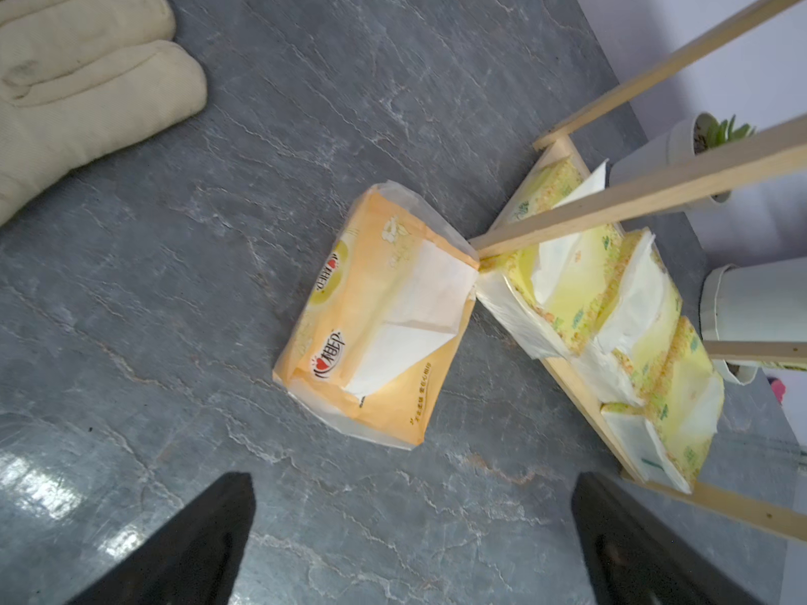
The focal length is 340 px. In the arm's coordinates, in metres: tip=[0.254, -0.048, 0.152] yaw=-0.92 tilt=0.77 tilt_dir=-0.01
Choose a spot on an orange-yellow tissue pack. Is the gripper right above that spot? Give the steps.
Orange-yellow tissue pack: pixel (367, 356)
Where the gripper would land: (291, 405)
Gap right in the image ≈ 0.037 m
Gap up in the image ≈ 0.029 m
Image right, in the arm's axes = (cos(yaw), sin(yaw)) = (cos(-0.92), sin(-0.92)) = (0.606, -0.796)
Image up, in the arm's axes = (-sin(yaw), cos(yaw)) = (0.796, 0.606)
Move = gap right · image right + gap up · image up = 0.037 · (0.606, -0.796) + 0.029 · (0.796, 0.606) = (0.046, -0.012) m
New position = tip + move = (0.254, -0.048) + (0.046, -0.012) = (0.300, -0.060) m
Length of the move = √(0.046² + (-0.012)²) = 0.048 m
Lined up (within 0.02 m)? 0.048 ≥ 0.02, so no
